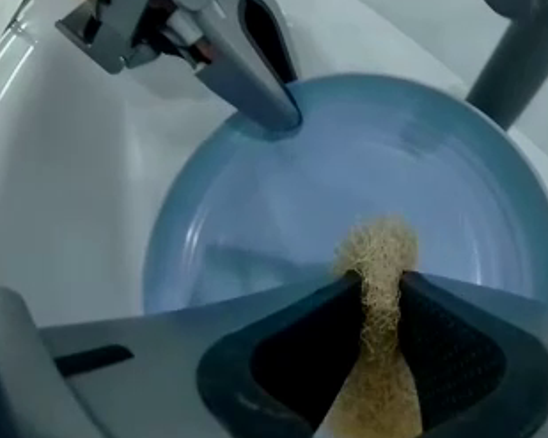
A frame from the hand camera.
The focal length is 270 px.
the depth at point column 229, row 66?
about 13.6 cm
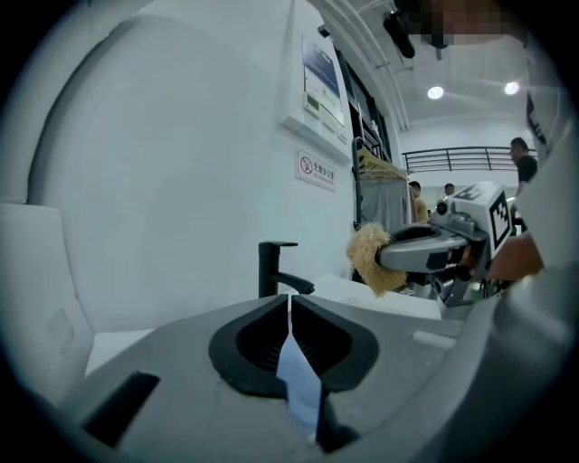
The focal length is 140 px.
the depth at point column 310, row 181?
about 48.5 cm
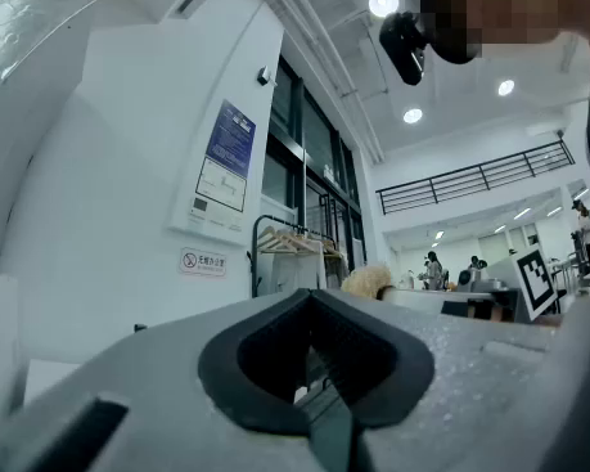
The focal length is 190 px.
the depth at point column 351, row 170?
about 471.9 cm
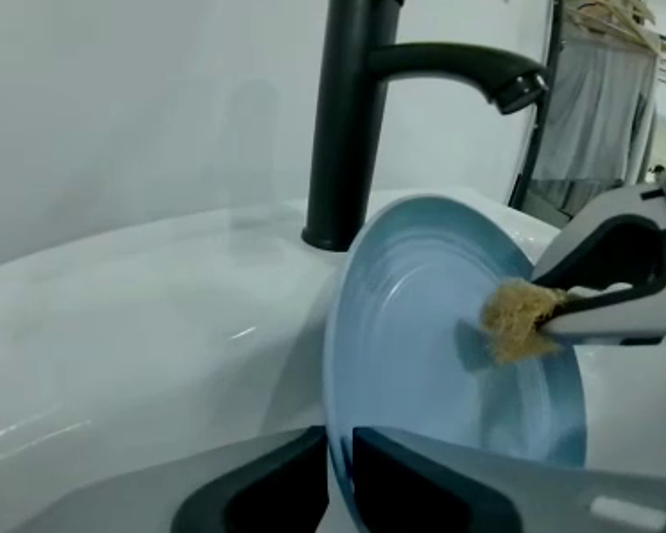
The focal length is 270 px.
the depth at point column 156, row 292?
about 12.0 cm
